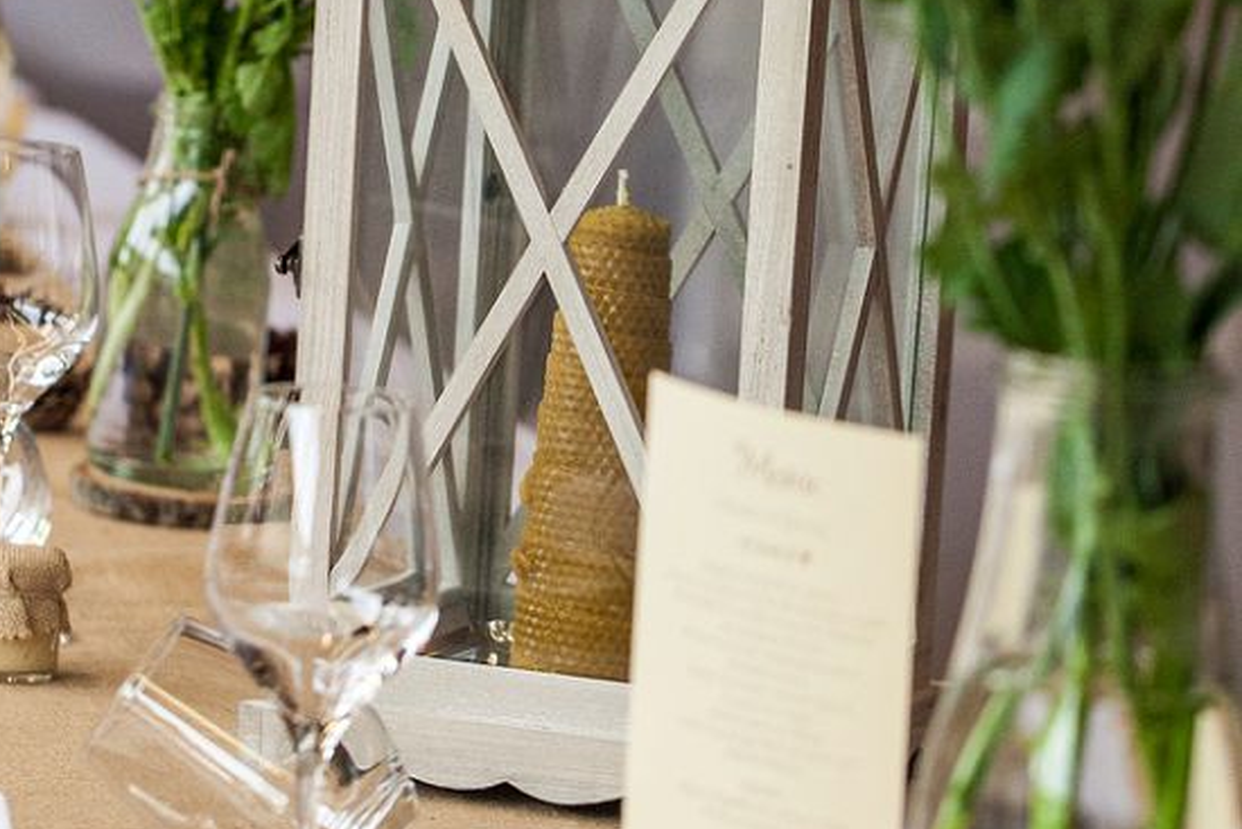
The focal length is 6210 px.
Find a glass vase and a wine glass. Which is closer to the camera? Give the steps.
Glass vase: at (175, 326), depth: about 249.8 cm
Wine glass: at (324, 570), depth: about 195.2 cm
Comparison: 195.2 < 249.8
Answer: wine glass
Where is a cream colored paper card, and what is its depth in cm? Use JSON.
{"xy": [771, 696], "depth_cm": 183.1}
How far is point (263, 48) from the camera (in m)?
2.44
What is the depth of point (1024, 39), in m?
1.69
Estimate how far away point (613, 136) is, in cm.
211.5
